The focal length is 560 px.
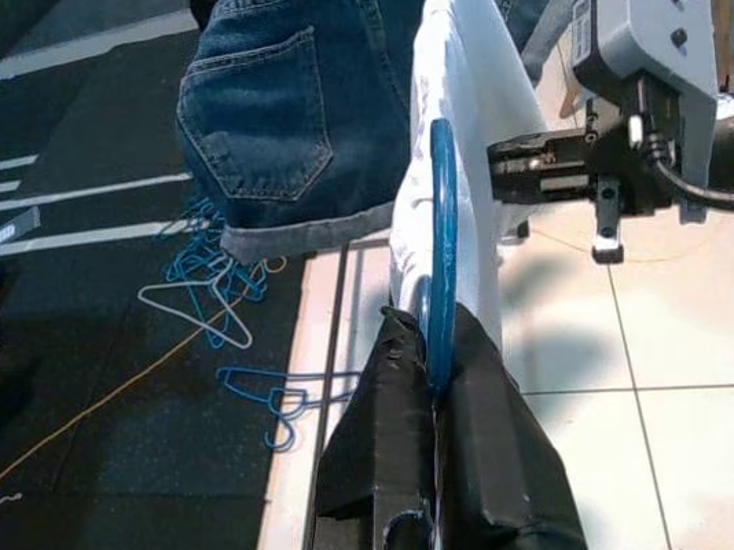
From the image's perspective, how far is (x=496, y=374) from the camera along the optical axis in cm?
7.7

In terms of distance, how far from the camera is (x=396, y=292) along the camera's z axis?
0.095 metres

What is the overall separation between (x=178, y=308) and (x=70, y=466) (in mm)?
391

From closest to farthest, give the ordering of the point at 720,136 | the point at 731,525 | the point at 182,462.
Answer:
the point at 720,136
the point at 731,525
the point at 182,462

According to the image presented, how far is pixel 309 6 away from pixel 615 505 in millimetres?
844

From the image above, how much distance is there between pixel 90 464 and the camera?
3.611ft

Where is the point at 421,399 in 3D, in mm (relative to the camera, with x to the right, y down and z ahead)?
(7, 16, 71)

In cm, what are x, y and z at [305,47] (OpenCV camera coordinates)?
(-5.1, -19.0, 45.8)

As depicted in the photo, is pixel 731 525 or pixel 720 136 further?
pixel 731 525

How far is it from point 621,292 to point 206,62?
0.932 metres

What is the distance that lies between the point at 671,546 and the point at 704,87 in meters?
0.844

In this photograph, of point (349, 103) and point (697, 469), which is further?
point (697, 469)

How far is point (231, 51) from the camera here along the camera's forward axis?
434mm

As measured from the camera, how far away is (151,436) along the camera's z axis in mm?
1107

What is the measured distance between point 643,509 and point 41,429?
117.1cm

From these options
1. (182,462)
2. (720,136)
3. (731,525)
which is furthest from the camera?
(182,462)

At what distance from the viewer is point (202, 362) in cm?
118.5

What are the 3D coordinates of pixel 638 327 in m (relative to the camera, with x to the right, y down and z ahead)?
(0.507, 0.099, 1.034)

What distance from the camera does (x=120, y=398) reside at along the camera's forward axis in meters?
1.177

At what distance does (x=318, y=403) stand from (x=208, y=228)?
1.934 ft

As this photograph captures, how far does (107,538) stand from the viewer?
1.001m

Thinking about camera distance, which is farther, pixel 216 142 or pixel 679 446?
pixel 679 446

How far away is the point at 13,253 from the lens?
1.534m
